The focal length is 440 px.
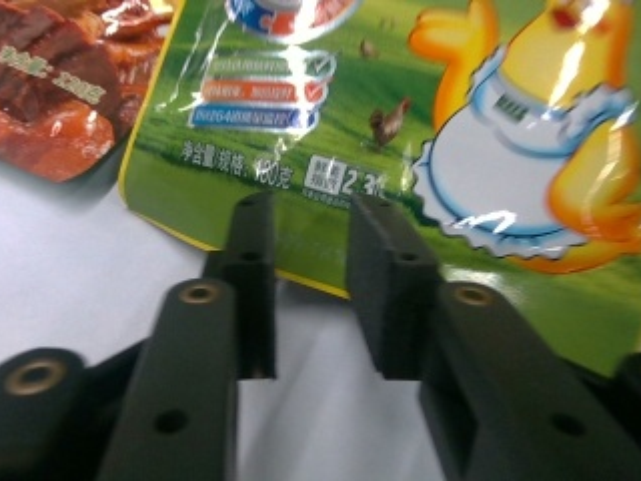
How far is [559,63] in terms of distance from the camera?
124 millimetres

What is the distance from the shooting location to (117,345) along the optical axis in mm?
116

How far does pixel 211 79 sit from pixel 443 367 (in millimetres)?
106

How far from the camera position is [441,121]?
0.125m

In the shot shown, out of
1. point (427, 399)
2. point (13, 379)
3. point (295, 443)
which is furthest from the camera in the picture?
point (295, 443)

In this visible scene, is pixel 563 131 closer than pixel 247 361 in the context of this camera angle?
No

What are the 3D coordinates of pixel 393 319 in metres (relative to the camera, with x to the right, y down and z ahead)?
(0.013, 0.014, 0.079)

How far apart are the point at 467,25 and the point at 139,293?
12.4 cm

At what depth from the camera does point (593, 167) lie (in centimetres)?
11.8

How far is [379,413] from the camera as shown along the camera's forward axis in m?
0.114

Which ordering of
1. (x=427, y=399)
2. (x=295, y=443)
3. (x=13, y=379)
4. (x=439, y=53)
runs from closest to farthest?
1. (x=13, y=379)
2. (x=427, y=399)
3. (x=295, y=443)
4. (x=439, y=53)

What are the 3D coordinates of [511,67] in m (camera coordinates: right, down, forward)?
(0.053, -0.048, 0.126)

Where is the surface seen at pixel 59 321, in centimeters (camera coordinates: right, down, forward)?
(-7.5, 2.3, 11.8)

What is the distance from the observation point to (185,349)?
61mm

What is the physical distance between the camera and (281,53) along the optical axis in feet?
0.430

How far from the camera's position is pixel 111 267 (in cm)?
12.7

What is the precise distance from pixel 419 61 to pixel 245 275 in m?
0.089

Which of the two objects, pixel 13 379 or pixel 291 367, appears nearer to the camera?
pixel 13 379

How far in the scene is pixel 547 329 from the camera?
0.101 meters

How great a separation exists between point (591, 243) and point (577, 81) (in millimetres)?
44

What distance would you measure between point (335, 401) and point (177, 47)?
11.8cm

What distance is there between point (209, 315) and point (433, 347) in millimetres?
38

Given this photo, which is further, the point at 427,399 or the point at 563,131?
the point at 563,131
